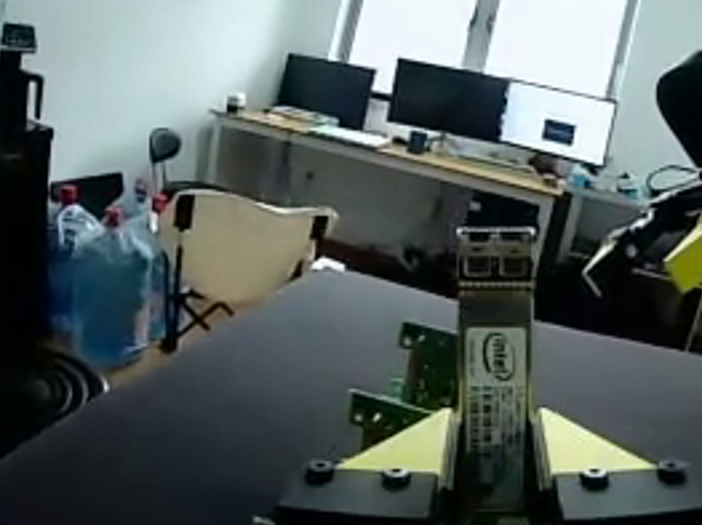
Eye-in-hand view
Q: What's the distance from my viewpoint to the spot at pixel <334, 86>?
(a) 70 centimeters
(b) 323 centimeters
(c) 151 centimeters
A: b
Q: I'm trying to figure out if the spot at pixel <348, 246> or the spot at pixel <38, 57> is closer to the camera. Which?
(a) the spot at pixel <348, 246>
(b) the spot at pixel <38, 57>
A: b
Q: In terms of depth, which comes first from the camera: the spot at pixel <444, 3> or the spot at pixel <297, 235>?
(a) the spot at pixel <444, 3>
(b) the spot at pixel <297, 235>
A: b
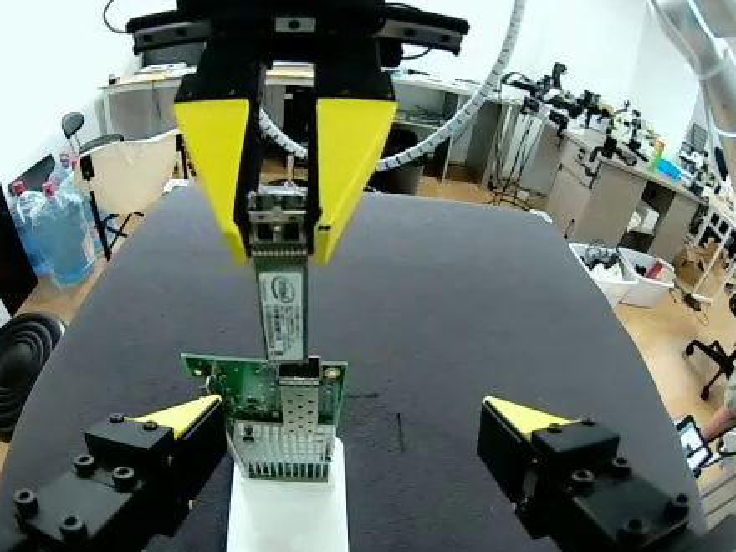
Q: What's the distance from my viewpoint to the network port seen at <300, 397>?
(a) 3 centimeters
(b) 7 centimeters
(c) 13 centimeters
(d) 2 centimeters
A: c
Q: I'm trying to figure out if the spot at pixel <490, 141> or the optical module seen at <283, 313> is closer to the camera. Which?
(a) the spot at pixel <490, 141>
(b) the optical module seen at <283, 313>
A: b
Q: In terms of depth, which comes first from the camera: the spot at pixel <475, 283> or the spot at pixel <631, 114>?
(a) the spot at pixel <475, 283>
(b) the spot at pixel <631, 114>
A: a
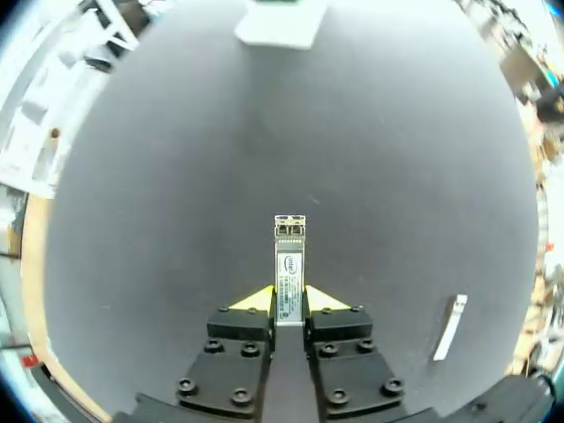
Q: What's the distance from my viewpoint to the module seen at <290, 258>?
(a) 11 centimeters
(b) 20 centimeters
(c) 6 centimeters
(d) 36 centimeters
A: a
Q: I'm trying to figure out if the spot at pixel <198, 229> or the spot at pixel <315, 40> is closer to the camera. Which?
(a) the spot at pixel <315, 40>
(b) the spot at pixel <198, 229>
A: b
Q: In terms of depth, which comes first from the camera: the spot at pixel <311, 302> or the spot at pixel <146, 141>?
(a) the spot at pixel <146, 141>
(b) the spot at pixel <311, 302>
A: b
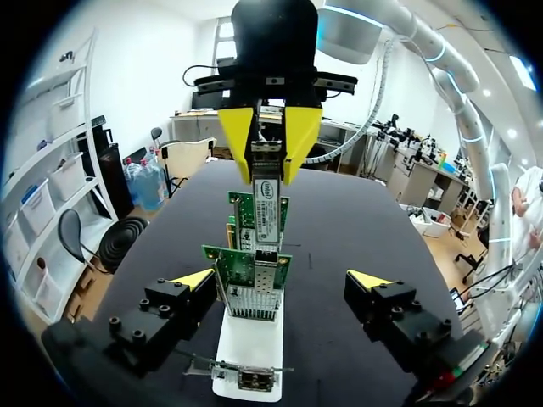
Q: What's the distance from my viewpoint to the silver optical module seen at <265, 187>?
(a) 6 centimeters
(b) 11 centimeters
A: b
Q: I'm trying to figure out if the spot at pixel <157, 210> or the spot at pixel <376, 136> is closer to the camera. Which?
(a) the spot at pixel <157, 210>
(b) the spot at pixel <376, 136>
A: a
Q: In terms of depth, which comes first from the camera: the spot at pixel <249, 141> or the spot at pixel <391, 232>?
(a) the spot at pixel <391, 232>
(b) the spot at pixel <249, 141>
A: b
